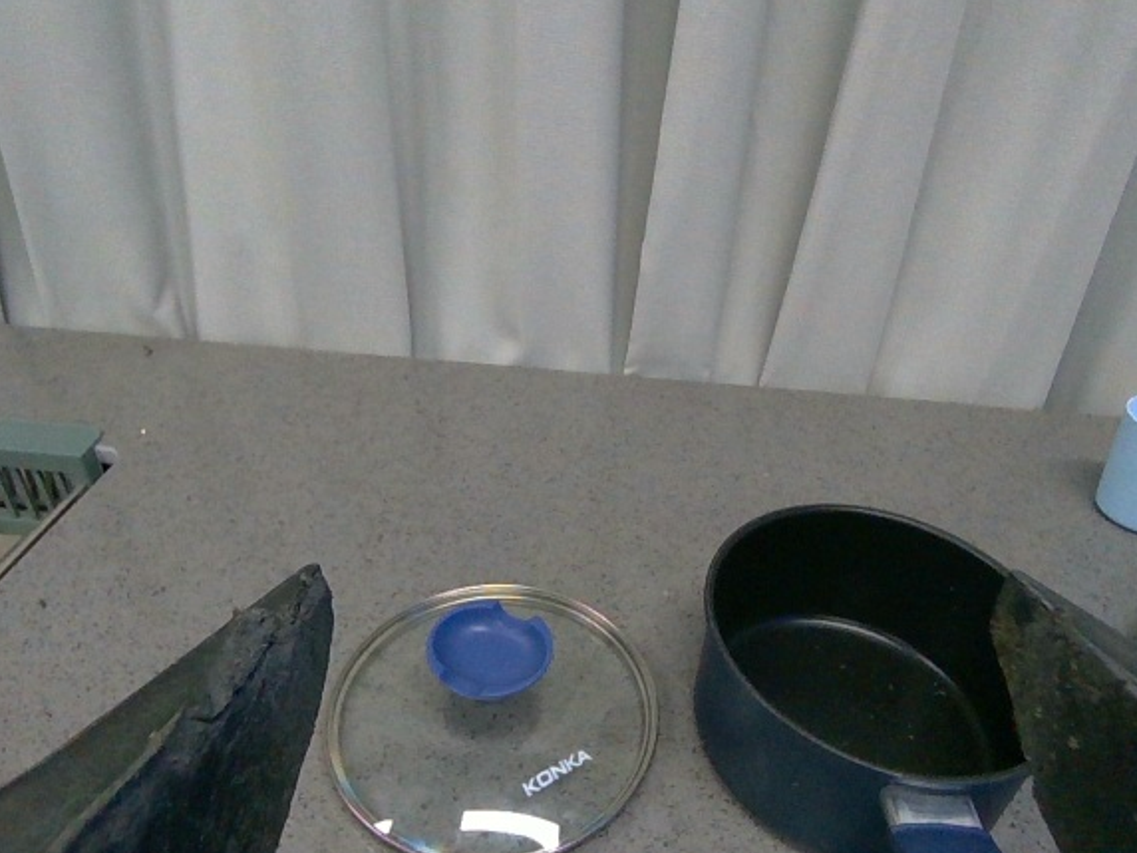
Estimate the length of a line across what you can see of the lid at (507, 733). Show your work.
Physical size ≈ 16.2 cm
Edge pixels: (342, 678), (638, 777)
Apparent size = √((638 - 342)² + (777 - 678)²) = 312 px
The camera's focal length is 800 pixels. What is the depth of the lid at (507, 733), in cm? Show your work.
Distance from the camera = focal length × physical size / apparent size = 800 × 16.2 / 312 = 41.5 cm
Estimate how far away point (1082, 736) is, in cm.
8.3
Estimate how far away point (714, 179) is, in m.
0.616
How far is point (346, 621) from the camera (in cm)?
46.1
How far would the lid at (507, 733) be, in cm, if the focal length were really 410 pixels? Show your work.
Distance from the camera = focal length × physical size / apparent size = 410 × 16.2 / 312 = 21.3 cm
